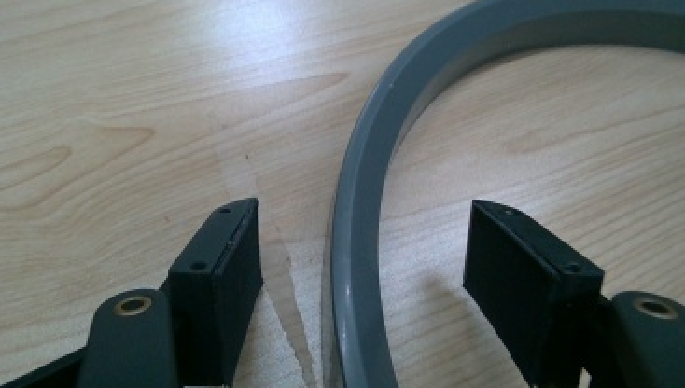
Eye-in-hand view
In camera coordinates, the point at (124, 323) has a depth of 6.0 cm.
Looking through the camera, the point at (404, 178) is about 13.1 cm away.
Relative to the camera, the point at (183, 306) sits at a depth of 6.6 cm.
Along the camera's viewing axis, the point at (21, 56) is 14.4 cm out.
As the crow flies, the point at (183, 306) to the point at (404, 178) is 8.3 cm.
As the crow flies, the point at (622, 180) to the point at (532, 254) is 9.0 cm.
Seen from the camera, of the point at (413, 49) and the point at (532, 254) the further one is the point at (413, 49).
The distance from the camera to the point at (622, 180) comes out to 13.9 cm.
